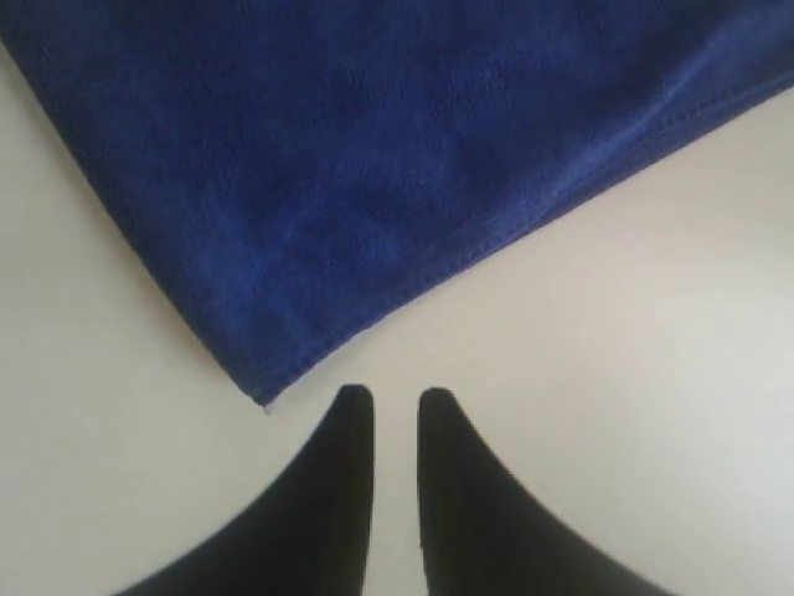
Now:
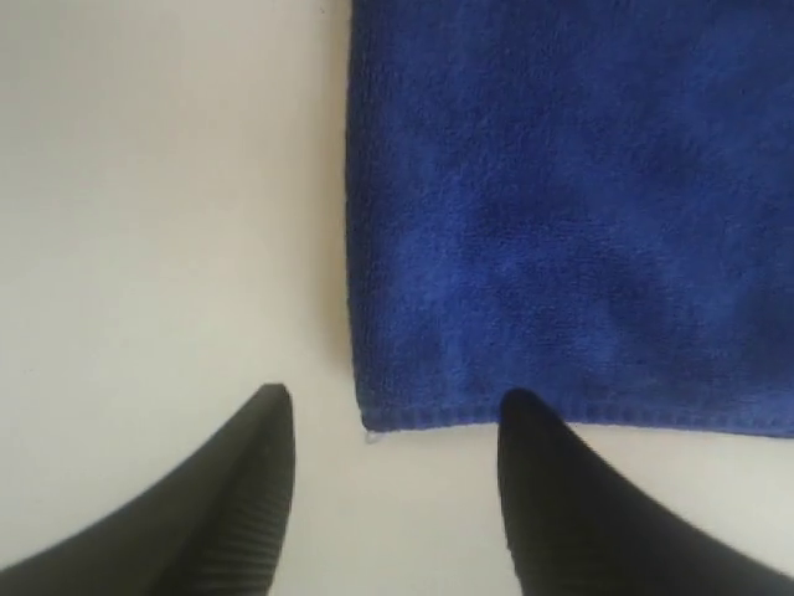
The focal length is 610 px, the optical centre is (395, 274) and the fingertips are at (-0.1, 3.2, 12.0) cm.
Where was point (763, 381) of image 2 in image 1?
[492, 205]
